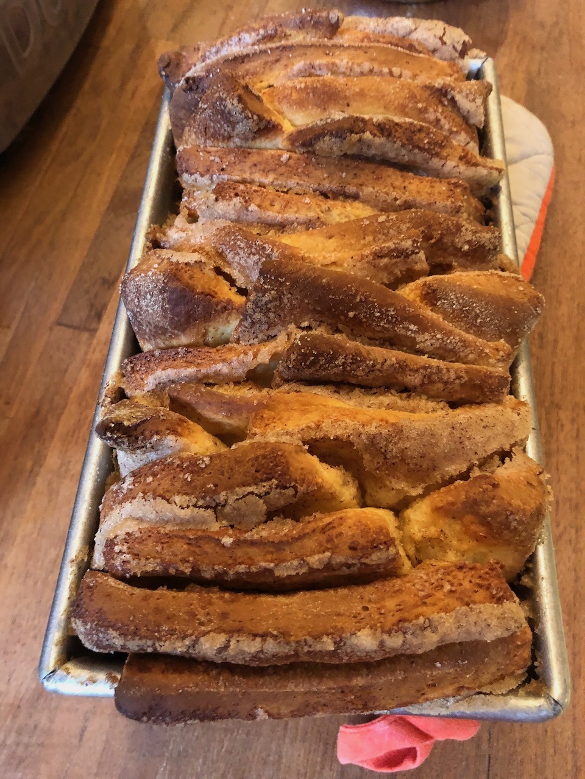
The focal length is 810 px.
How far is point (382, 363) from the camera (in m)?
0.214
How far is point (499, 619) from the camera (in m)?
0.189
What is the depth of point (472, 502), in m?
0.200
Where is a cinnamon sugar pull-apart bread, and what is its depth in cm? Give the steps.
Position in the image: (319, 392)
Edge pixels: (292, 714), (346, 21)
Size in pixels = sqrt((346 - 292)^2 + (714 - 21)^2) = 695 px
True size: about 18.5 cm
Distance from the camera = focal length * true size / size in pixels = 810 * 18.5 / 695 = 21.6 cm
